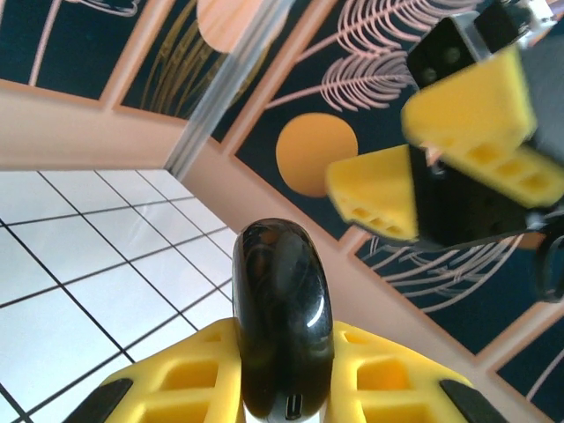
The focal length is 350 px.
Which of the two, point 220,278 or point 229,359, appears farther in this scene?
point 220,278

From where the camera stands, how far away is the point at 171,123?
743 mm

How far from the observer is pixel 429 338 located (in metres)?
0.707

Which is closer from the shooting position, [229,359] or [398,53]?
[229,359]

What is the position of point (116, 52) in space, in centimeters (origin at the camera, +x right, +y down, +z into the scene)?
(-24.5, -24.1, 51.7)

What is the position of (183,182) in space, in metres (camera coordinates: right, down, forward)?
(-0.238, -0.075, 0.858)

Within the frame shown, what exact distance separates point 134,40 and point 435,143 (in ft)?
1.781

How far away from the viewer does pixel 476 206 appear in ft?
0.616

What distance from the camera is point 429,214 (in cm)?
20.5

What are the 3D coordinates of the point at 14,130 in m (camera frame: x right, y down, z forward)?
(-0.362, -0.113, 0.470)

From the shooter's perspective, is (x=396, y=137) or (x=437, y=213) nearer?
(x=437, y=213)

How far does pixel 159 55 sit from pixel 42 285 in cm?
41.3

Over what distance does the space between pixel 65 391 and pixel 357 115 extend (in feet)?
2.095

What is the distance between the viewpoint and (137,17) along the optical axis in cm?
50.6

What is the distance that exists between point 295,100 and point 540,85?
2.162 feet

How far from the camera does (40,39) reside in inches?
16.52

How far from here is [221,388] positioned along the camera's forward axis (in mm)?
61

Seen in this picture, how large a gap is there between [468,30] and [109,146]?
2.011ft

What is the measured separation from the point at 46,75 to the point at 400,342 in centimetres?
76.9

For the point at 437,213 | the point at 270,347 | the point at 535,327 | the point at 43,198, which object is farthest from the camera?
the point at 535,327

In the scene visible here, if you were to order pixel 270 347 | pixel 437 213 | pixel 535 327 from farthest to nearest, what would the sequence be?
pixel 535 327, pixel 437 213, pixel 270 347

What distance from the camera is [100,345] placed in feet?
1.138

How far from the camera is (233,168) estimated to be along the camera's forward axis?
2.652ft
